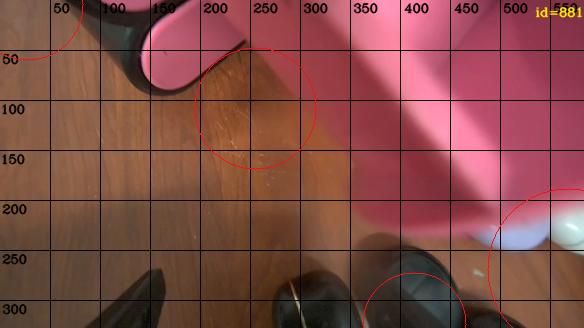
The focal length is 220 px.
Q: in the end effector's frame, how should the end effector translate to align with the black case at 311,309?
24 mm right; 35 mm down
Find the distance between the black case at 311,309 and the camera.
approximately 116 mm
